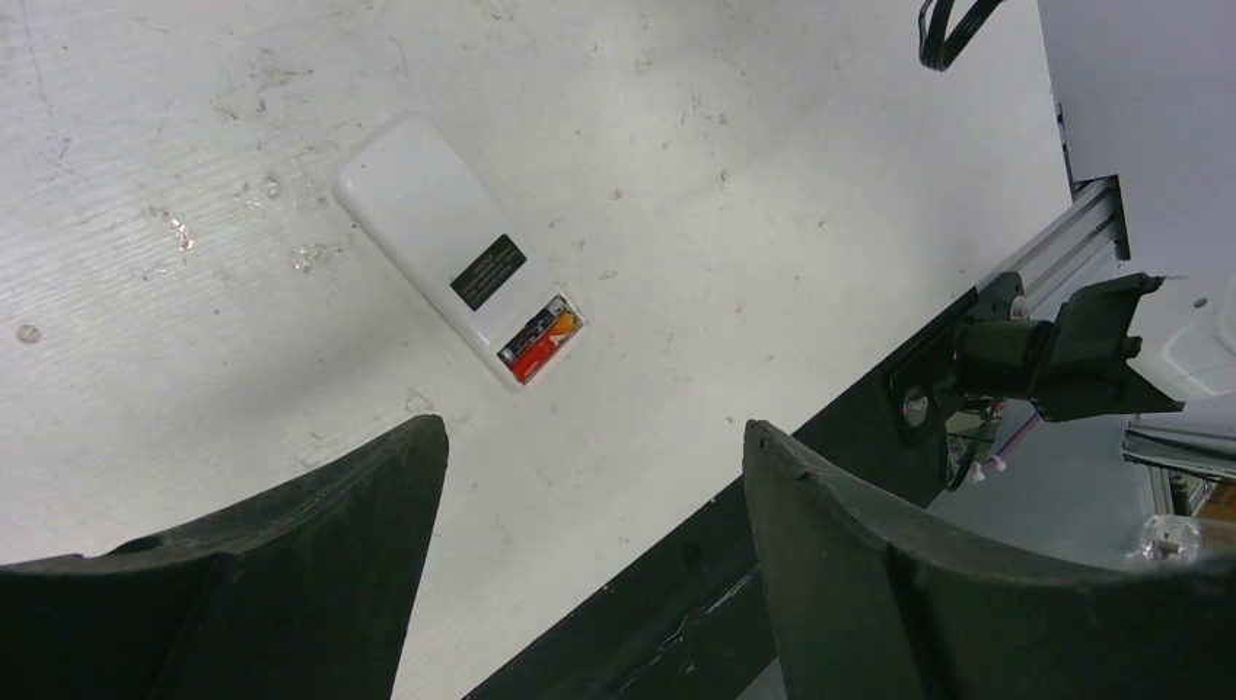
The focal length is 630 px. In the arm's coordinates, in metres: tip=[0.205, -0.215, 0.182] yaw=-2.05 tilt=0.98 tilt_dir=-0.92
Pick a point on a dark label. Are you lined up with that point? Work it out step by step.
Dark label: at (500, 261)
Spot straight below the gripper: (411, 380)
Error right in the picture ~ 0.037 m
Error up in the picture ~ 0.056 m
Picture right, in the arm's axes = (cos(yaw), sin(yaw)) = (cos(-2.05), sin(-2.05)) = (-0.461, -0.887)
Picture up, in the arm's axes = (-sin(yaw), cos(yaw)) = (0.887, -0.461)
Move = error right * picture right + error up * picture up = 0.037 * (-0.461, -0.887) + 0.056 * (0.887, -0.461) = (0.033, -0.059) m
Target = tip + move = (0.205, -0.215) + (0.033, -0.059) = (0.238, -0.274) m
Length of the move = sqrt(0.033**2 + (-0.059)**2) = 0.068 m
Lined up (within 0.02 m)? 0.068 >= 0.02, so no
